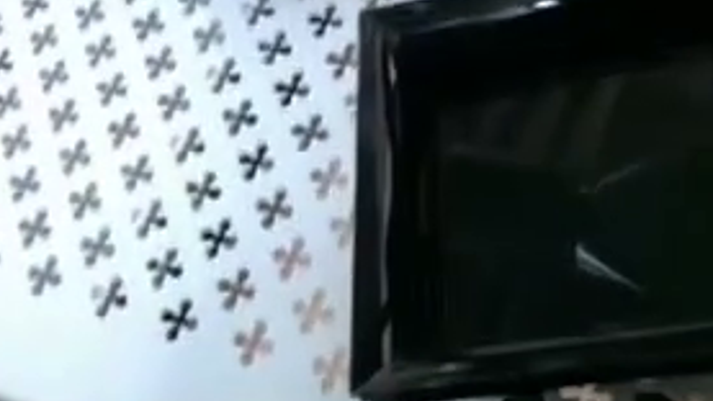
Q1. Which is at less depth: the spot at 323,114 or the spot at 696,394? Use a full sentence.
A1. Looking at the spot at 323,114 and the spot at 696,394, the camera sits closer to the spot at 696,394.

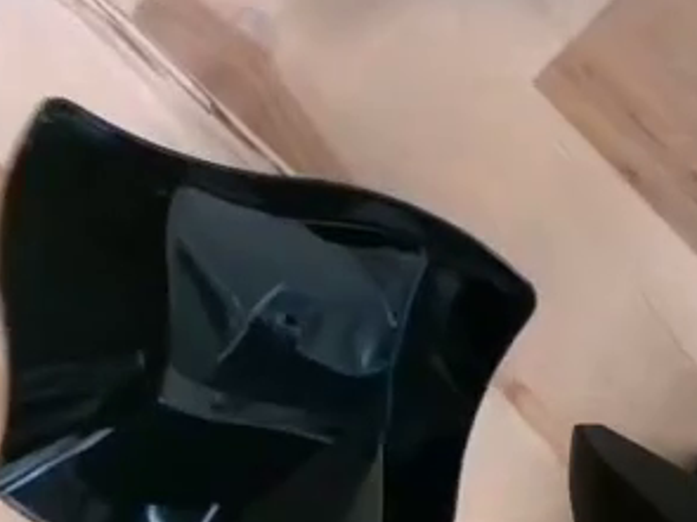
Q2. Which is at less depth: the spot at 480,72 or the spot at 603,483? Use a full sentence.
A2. Looking at the spot at 480,72 and the spot at 603,483, the camera sits closer to the spot at 603,483.

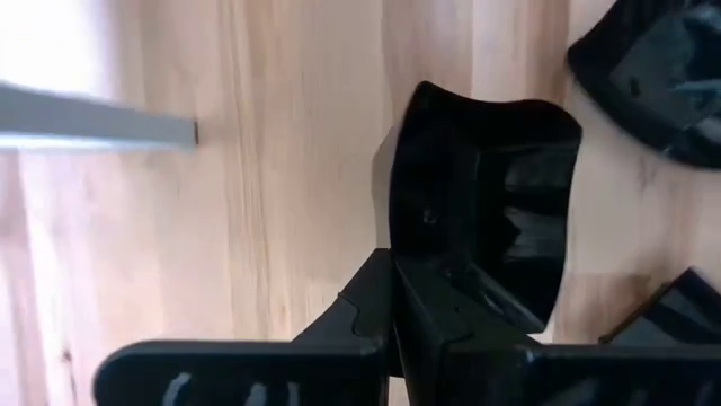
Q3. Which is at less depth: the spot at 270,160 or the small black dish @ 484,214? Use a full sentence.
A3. Looking at the spot at 270,160 and the small black dish @ 484,214, the camera sits closer to the small black dish @ 484,214.

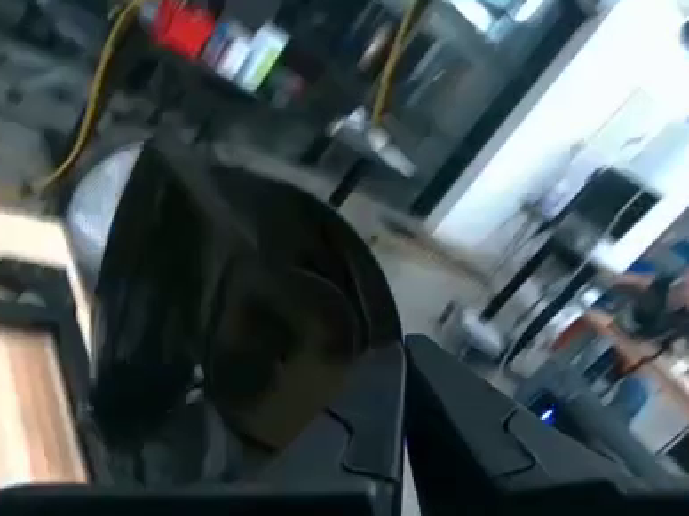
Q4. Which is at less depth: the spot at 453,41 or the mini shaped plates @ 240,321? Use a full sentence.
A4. Looking at the spot at 453,41 and the mini shaped plates @ 240,321, the camera sits closer to the mini shaped plates @ 240,321.

